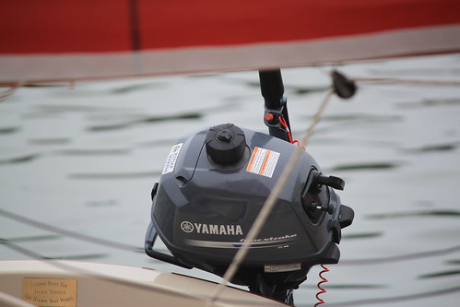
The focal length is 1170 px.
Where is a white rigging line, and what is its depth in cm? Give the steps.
Pixel: (270, 202)
Opposite edges: (209, 305), (333, 89)
Apparent span = sqrt((333 - 209)**2 + (305 - 89)**2) = 249 px
True span ~ 39.1 cm
Depth = focal length * true span / apparent span = 1170 * 39.1 / 249 = 183.7 cm
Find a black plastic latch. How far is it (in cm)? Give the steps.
Pixel: (331, 182)
Opposite edges: (316, 178), (344, 184)
Apparent span = sqrt((344 - 316)**2 + (184 - 178)**2) = 29 px
True span ~ 5.2 cm
Depth = focal length * true span / apparent span = 1170 * 5.2 / 29 = 209.8 cm
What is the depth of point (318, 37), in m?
1.826
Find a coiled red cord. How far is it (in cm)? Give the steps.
Pixel: (288, 132)
Opposite edges: (278, 116), (303, 149)
Apparent span = sqrt((303 - 278)**2 + (149 - 116)**2) = 41 px
True span ~ 8.2 cm
Depth = focal length * true span / apparent span = 1170 * 8.2 / 41 = 234.0 cm
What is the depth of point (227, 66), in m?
1.819
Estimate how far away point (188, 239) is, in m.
2.129
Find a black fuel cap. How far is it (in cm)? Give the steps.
Pixel: (225, 143)
Opposite edges: (219, 124), (231, 162)
Apparent span = sqrt((231 - 219)**2 + (162 - 124)**2) = 40 px
True span ~ 7.2 cm
Depth = focal length * true span / apparent span = 1170 * 7.2 / 40 = 210.6 cm
